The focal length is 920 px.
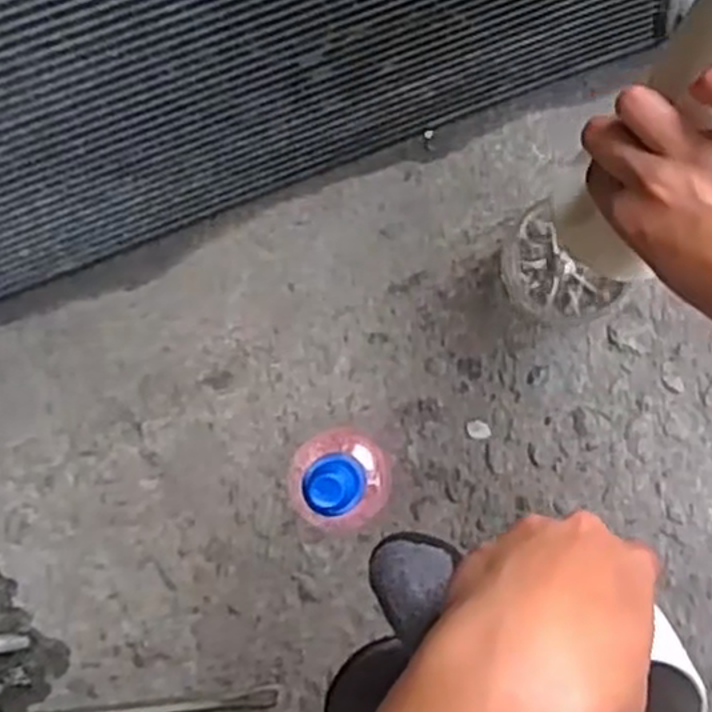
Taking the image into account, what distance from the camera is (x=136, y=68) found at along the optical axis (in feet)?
1.58

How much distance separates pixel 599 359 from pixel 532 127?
0.520 ft

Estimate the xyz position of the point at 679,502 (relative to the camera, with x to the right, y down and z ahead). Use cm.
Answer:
(20.7, 9.3, 57.0)

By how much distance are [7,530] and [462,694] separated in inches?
16.42

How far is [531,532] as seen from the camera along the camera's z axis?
32.2cm

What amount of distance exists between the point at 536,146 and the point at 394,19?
137 mm

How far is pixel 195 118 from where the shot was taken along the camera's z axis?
52.4cm

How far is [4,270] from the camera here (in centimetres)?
58.9

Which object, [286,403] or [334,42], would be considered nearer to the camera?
[334,42]

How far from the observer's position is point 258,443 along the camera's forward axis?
1.962 ft

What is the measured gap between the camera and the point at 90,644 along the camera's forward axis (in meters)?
0.60

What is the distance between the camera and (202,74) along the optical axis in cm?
49.5

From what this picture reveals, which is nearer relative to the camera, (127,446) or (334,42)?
(334,42)

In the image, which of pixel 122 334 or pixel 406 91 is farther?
pixel 122 334

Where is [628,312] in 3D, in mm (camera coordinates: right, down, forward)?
(177, -28, 575)

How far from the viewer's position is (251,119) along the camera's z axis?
539mm

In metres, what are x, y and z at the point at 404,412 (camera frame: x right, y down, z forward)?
(0.034, 0.034, 0.589)

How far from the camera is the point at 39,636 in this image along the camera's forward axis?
23.64 inches

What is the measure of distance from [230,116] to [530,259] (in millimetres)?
198

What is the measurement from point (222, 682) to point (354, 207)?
29.7cm

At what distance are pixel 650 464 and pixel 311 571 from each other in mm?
220
